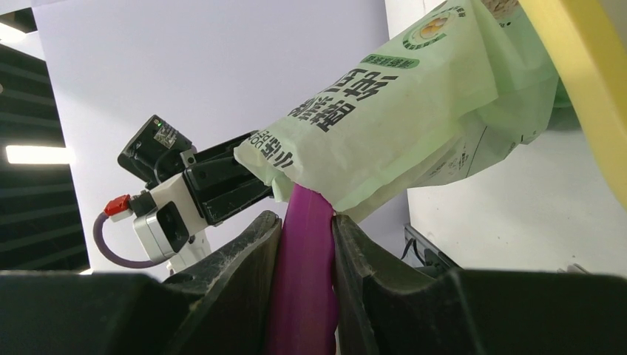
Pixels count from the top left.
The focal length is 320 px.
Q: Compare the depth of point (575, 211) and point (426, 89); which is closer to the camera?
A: point (426, 89)
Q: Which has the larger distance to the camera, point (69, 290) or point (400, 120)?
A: point (400, 120)
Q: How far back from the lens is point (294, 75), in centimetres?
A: 85.2
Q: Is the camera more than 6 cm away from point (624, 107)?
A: yes
